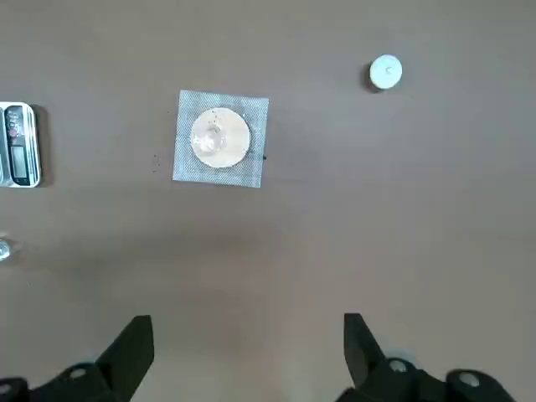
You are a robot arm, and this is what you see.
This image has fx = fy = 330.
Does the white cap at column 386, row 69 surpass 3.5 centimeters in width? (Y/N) Y
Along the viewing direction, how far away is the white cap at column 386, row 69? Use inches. roughly 20.4 inches
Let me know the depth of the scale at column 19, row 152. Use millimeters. roughly 570 millimeters
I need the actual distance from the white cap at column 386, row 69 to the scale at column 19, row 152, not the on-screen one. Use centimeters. roughly 64.5 centimeters
